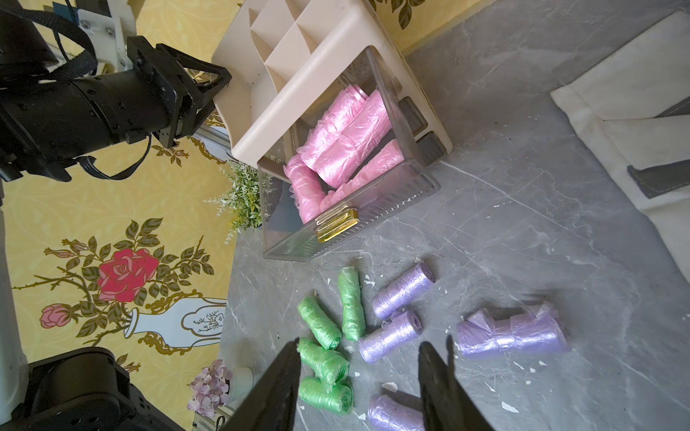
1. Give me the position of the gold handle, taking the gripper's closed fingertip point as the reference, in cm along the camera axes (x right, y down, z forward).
(-0.6, -4.8, 12.4)
